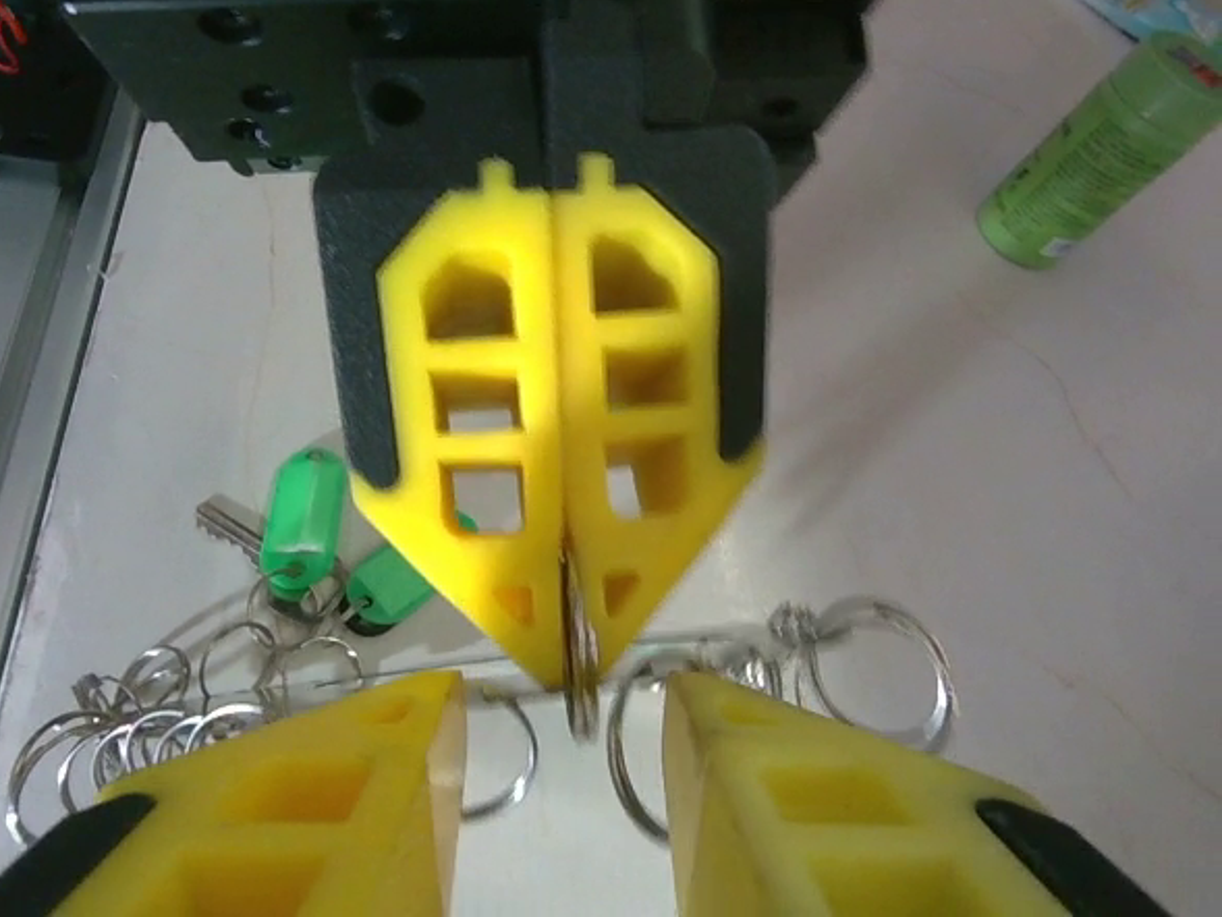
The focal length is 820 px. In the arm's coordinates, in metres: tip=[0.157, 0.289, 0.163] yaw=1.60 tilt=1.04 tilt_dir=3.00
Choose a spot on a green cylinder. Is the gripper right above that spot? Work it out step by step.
Green cylinder: pixel (1142, 119)
Spot straight below the gripper: (548, 722)
Gap right in the image ≈ 0.275 m
Gap up in the image ≈ 0.273 m
Image right, in the arm's axes = (cos(yaw), sin(yaw)) = (cos(1.60), sin(1.60)) = (-0.029, 1.000)
Image up, in the arm's axes = (-sin(yaw), cos(yaw)) = (-1.000, -0.029)
Move = gap right × image right + gap up × image up = 0.275 × (-0.029, 1.000) + 0.273 × (-1.000, -0.029) = (-0.281, 0.267) m
Goal = tip + move = (0.157, 0.289) + (-0.281, 0.267) = (-0.124, 0.556) m
Length of the move = √((-0.281)² + 0.267²) = 0.388 m
Lined up (within 0.02 m)? 0.388 ≥ 0.02, so no
